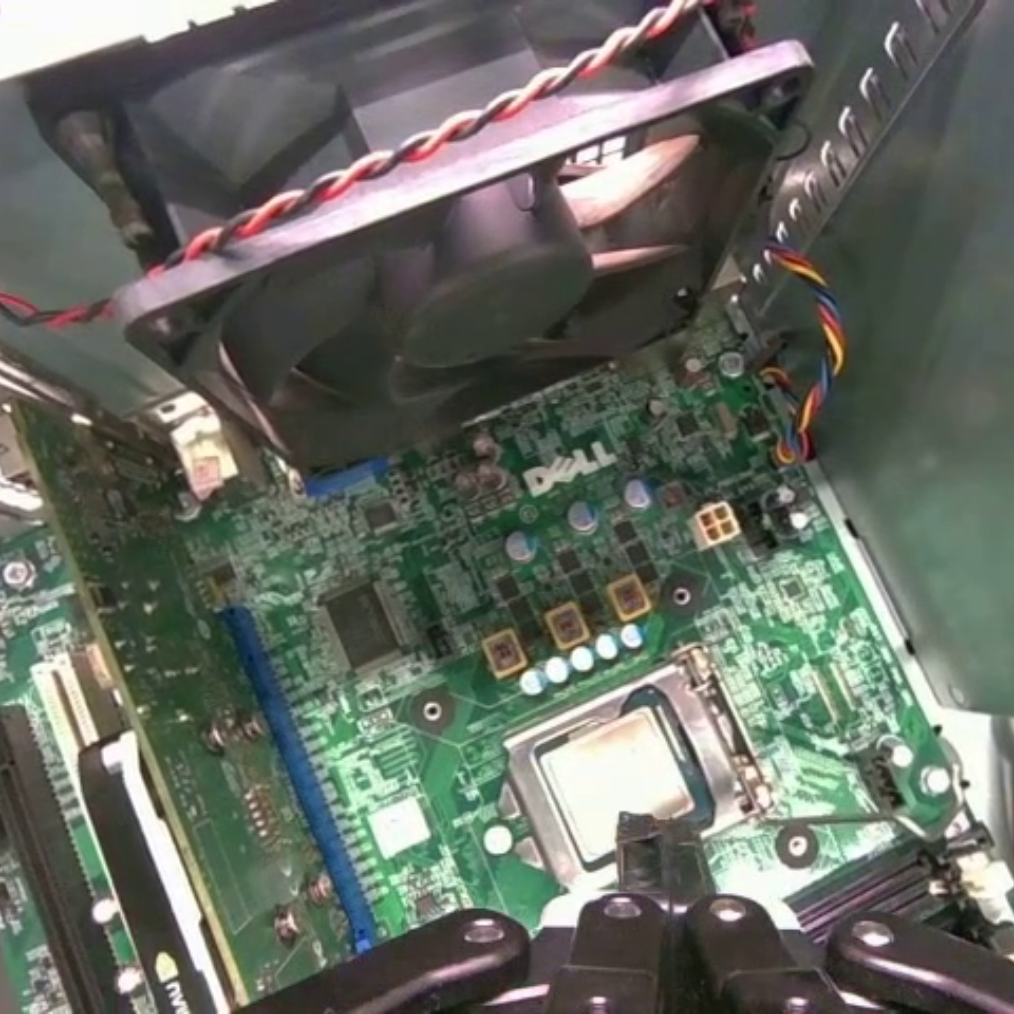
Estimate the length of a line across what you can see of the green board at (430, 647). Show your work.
Actual span ≈ 18.2 cm
Endpoints: (132, 704), (848, 569)
Span in pixels = sqrt((848 - 132)^2 + (704 - 569)^2) = 729 px
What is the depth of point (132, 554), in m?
0.177
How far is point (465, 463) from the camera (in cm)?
23.7
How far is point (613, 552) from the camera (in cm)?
23.7
